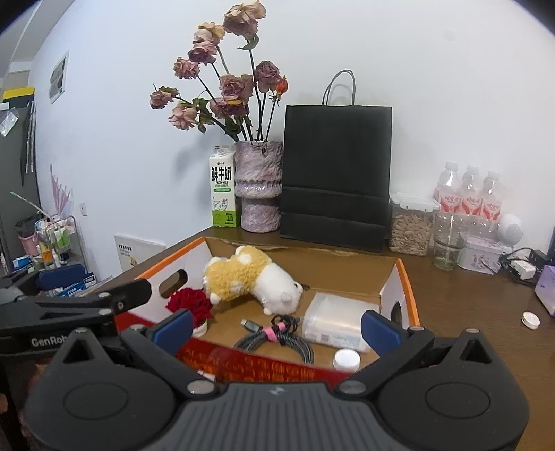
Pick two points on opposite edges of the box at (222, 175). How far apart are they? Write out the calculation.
Real span ~ 23.5 cm
Endpoints: (221, 145), (225, 226)
Span in the image = sqrt((225 - 221)**2 + (226 - 145)**2) = 81 px
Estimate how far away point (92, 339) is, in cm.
6.8
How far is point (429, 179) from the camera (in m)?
0.56
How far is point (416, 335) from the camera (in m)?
0.08
